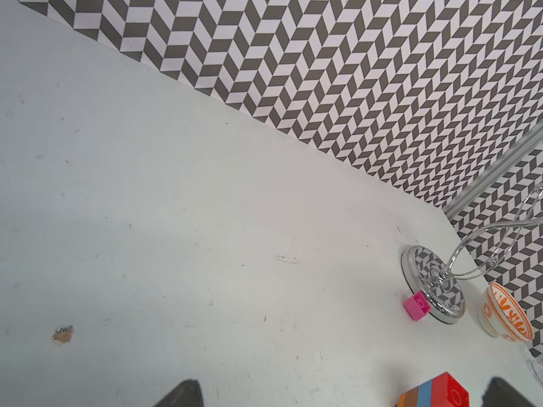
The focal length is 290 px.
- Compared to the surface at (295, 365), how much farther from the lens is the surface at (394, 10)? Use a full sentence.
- The depth gap between the surface at (295, 365) and the farther surface at (394, 10) is 196 millimeters.
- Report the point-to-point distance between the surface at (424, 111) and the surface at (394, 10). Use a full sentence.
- distance from the surface at (424, 111) to the surface at (394, 10) is roughly 214 millimeters
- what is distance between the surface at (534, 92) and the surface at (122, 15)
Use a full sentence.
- Measured in 3D, the distance from the surface at (534, 92) to the surface at (122, 15) is 825 millimeters.
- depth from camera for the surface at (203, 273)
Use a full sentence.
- By my estimate, the surface at (203, 273) is 291 millimeters from the camera.
